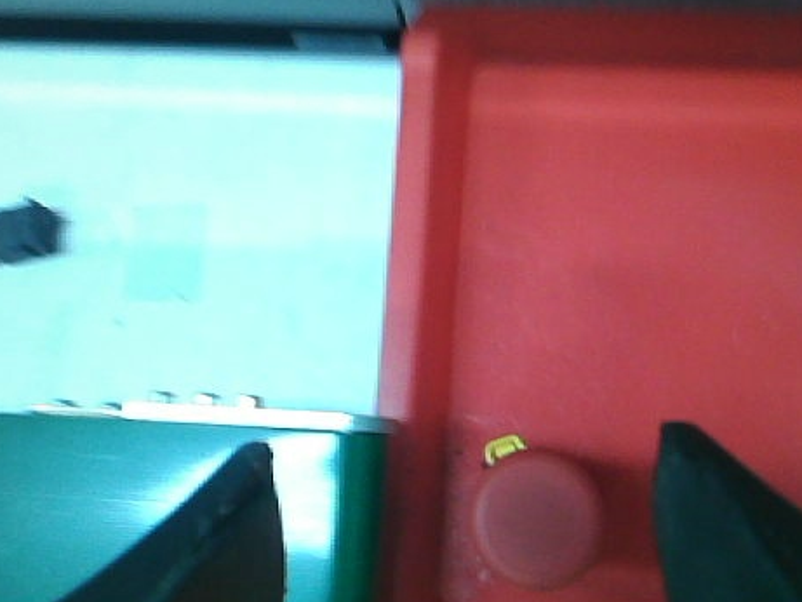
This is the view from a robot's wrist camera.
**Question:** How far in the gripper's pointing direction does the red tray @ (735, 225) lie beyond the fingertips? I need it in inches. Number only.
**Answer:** 8.6

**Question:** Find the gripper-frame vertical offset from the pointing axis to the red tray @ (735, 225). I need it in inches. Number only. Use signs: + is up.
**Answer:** -1.2

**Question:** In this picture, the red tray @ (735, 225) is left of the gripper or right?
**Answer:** right

